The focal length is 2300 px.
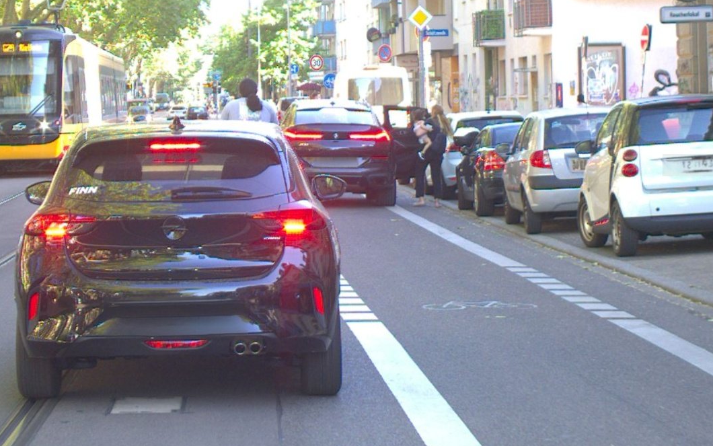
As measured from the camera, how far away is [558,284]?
65.5ft

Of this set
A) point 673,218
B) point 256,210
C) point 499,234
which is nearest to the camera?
point 256,210

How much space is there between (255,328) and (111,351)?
0.71 m

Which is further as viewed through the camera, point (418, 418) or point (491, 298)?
point (491, 298)

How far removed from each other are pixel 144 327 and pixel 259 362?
59 centimetres

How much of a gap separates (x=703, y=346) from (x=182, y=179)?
4.41 m

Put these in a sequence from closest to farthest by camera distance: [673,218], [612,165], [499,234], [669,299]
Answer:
1. [669,299]
2. [673,218]
3. [612,165]
4. [499,234]

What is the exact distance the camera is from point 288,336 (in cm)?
1130

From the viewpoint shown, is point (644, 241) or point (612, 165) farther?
point (612, 165)

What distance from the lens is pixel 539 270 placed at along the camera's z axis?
21.6 m

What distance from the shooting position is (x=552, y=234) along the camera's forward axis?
27.6m

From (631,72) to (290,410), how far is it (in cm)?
5476

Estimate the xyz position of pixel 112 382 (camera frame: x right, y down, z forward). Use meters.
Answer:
(-1.20, 0.78, 11.36)

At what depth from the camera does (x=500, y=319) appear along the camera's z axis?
54.6 feet

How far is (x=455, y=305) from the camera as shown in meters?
17.8

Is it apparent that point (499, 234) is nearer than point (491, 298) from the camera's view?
No

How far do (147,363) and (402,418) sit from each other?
4.53ft

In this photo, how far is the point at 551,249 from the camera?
25.4 metres

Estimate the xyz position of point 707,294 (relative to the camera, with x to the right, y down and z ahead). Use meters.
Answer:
(2.77, 0.55, 18.33)

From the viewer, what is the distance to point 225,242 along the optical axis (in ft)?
37.3

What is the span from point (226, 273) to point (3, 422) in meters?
1.32

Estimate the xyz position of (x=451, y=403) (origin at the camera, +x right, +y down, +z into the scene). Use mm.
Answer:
(485, 921, 11938)

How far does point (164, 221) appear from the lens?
444 inches
